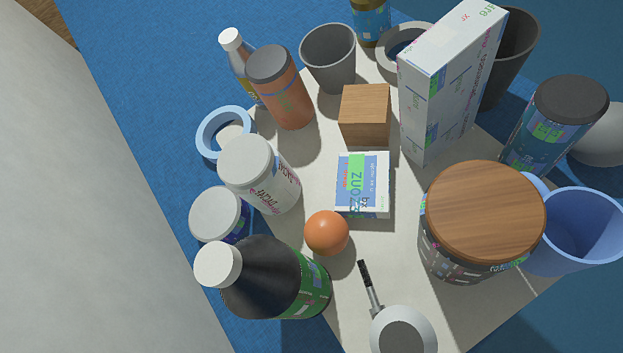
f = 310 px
Please tell me the depth of the box at pixel [364, 184] as seen from the camera.
~395 millimeters.
distance from camera to the mug at pixel [575, 231]?
~320 millimeters.
What is the depth value of the can at pixel [280, 86]?
~402 millimeters.
Please compute the straight-line distance between the cup at pixel [329, 51] and the mug at pixel [575, 231].
~398 millimeters.
Check which of pixel [394, 67] and pixel [583, 273] is farther from the camera.
Pixel [583, 273].
